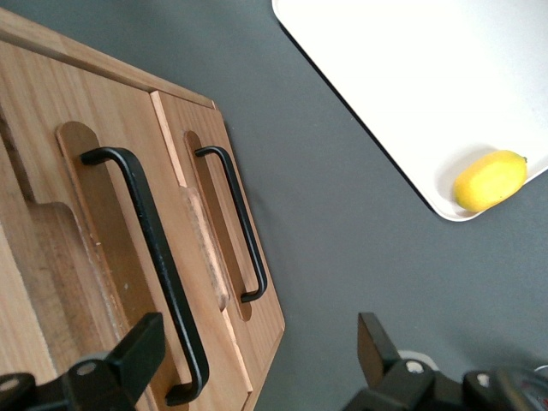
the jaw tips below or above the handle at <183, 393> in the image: above
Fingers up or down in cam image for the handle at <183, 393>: down
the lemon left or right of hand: right
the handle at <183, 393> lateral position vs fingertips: left: 50 millimetres
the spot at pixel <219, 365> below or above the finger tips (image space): below
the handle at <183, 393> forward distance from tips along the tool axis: 42 millimetres
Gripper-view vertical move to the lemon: up
